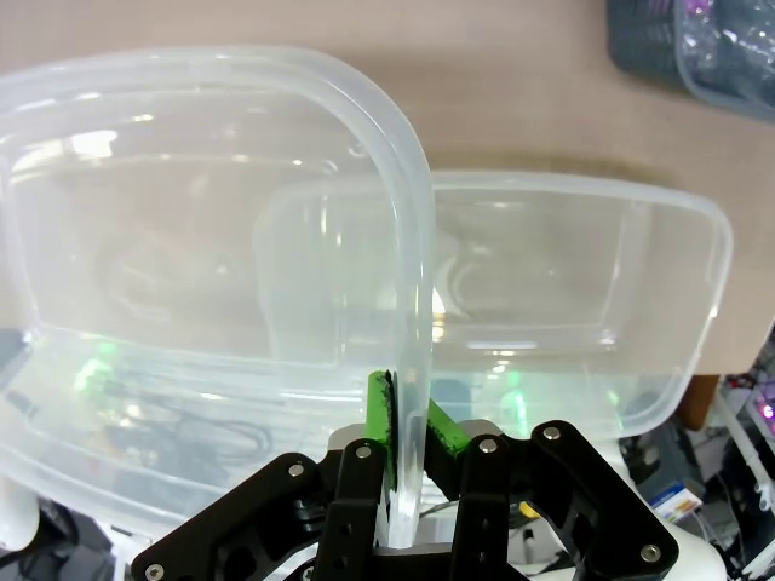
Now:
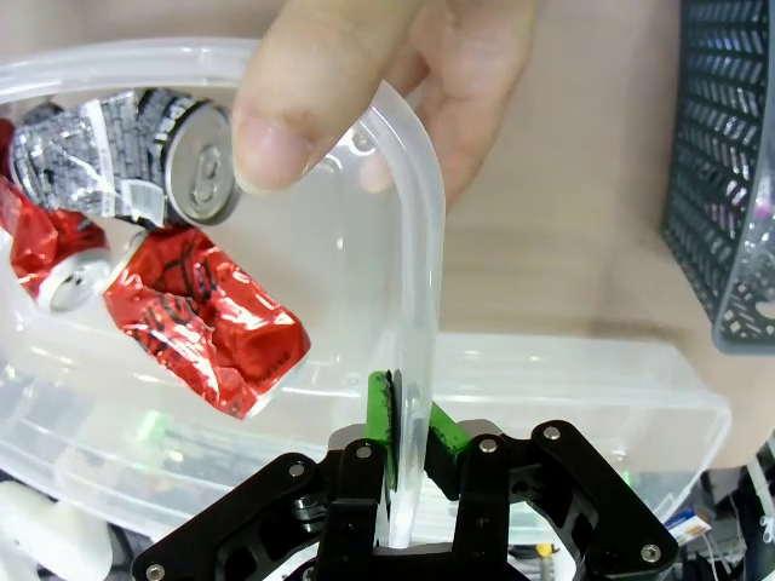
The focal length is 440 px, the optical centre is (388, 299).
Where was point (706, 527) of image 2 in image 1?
[697, 501]
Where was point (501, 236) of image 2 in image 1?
[441, 55]
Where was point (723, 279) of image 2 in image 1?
[672, 17]
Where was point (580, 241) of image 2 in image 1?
[525, 59]
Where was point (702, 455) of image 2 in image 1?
[708, 295]
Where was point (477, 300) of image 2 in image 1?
[421, 131]
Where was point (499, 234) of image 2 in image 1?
[438, 53]
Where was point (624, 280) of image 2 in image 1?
[579, 105]
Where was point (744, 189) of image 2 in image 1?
out of view
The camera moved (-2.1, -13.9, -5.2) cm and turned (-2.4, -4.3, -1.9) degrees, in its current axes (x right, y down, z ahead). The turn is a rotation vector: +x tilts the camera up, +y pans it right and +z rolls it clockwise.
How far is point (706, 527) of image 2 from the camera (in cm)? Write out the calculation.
Same point in image 1: (697, 501)
Lens distortion: too large to triangulate
Depth by eye ≈ 116.3 cm
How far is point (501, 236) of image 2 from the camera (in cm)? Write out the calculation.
Same point in image 1: (441, 55)
Lens distortion: too large to triangulate
Depth by eye ≈ 32.3 cm
